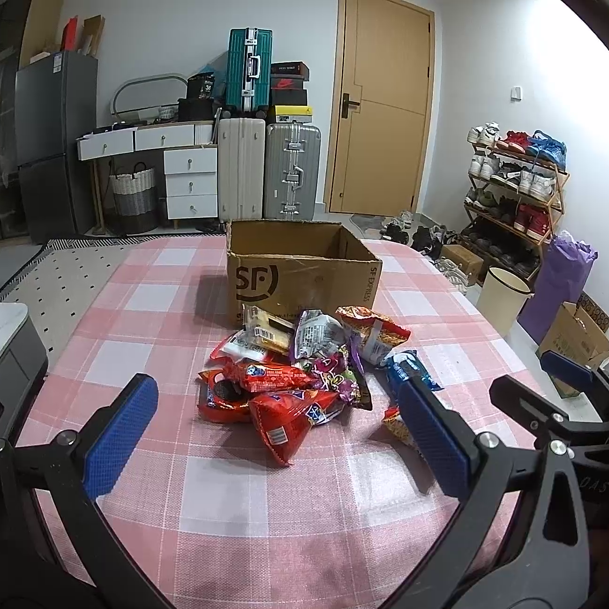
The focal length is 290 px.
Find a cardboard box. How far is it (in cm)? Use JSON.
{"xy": [286, 269], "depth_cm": 44.8}
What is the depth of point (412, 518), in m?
0.222
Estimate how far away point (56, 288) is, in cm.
153.8
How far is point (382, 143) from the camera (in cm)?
276.9
